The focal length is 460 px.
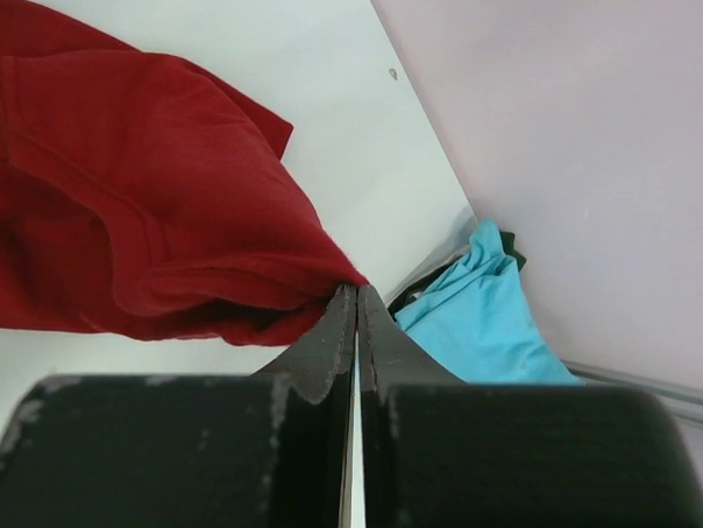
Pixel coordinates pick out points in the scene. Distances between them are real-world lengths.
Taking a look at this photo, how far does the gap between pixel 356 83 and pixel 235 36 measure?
12.4 cm

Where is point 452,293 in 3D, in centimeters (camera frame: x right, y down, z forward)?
(10.4, 3.0, 46.8)

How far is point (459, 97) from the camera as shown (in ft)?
1.530

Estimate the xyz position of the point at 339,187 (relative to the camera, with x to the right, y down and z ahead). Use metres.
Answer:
(-0.012, -0.074, 0.442)

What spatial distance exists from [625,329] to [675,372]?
72 millimetres

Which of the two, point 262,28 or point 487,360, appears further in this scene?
point 487,360

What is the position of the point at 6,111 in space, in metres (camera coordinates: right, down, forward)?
(-0.209, -0.092, 0.275)

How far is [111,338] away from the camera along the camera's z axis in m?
0.334

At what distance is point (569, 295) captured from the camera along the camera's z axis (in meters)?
0.547

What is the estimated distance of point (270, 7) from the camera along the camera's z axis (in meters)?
0.399

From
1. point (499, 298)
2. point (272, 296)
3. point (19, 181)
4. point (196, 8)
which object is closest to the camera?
point (272, 296)

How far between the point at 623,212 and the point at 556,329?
0.229 m

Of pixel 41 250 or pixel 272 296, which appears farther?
pixel 41 250

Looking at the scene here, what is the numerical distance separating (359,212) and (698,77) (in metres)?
0.288

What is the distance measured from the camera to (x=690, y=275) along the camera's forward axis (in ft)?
1.371

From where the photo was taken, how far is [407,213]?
1.607 ft

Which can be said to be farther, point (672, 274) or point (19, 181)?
point (672, 274)

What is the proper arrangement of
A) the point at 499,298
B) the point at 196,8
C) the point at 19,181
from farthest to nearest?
the point at 499,298 > the point at 196,8 > the point at 19,181

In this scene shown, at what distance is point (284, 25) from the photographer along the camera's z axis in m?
0.407

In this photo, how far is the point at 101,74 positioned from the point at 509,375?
46.8cm

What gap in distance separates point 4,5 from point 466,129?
0.397 meters

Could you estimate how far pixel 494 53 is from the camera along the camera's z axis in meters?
0.410

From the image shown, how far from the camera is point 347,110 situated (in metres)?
0.446
